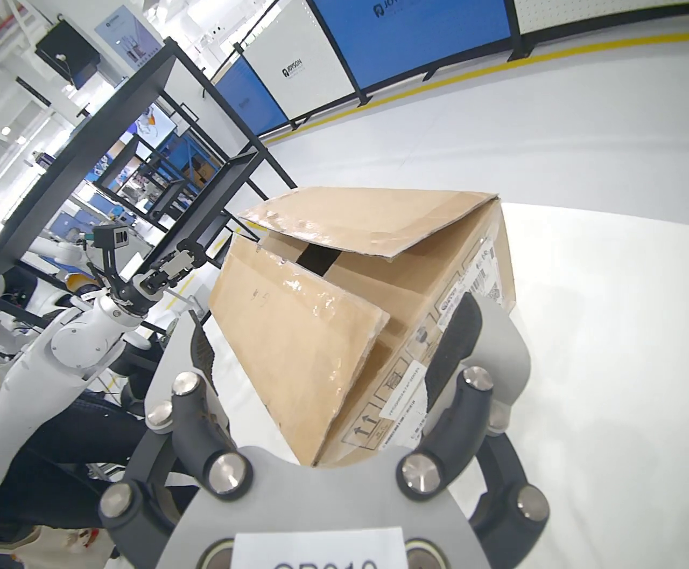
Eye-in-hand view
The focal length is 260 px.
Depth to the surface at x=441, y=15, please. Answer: Approximately 178 cm.
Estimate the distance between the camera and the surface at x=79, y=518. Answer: The camera is 56 cm from the surface at x=79, y=518.
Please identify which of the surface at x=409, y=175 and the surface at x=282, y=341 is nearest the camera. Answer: That would be the surface at x=282, y=341.
